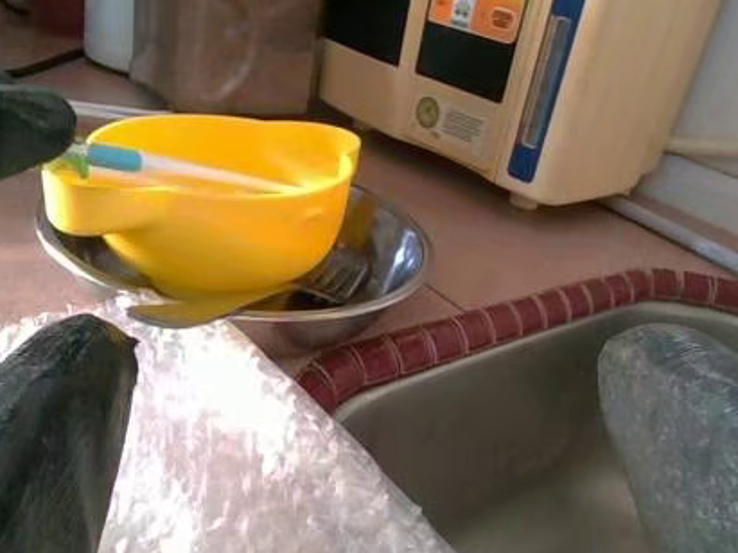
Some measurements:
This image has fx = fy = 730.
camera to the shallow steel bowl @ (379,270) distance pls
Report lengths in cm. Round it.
30 centimetres, roughly.

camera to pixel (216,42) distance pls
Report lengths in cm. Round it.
47 centimetres, roughly.

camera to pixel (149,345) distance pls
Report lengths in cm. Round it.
20 centimetres, roughly.

